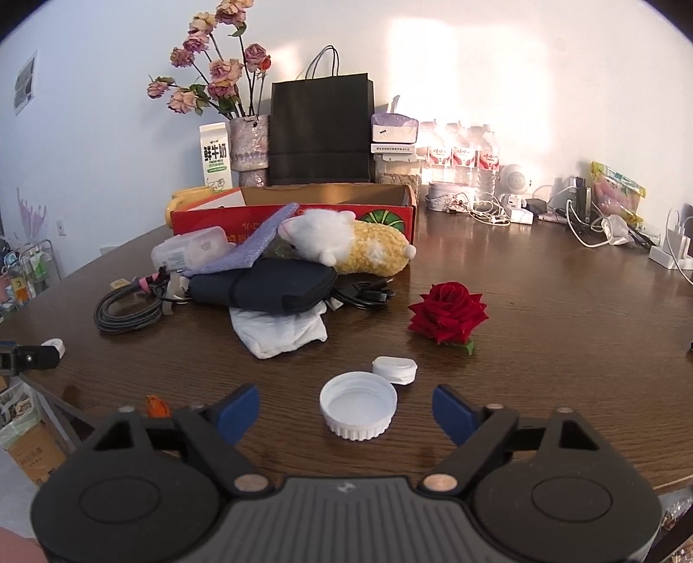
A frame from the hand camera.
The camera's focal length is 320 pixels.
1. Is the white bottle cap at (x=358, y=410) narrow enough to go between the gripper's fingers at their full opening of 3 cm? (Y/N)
N
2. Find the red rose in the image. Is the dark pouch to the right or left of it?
left
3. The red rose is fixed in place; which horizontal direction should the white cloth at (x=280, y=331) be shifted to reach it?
right
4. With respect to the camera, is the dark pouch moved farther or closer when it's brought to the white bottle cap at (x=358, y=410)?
closer
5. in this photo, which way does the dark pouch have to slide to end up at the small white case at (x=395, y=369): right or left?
right
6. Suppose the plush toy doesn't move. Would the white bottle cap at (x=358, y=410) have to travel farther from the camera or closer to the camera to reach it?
farther
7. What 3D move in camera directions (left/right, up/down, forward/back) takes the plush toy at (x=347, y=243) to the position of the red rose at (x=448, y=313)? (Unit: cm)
right by 7.5 cm, then down by 6.1 cm, then back by 4.7 cm
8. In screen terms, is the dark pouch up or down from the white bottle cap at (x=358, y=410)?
up
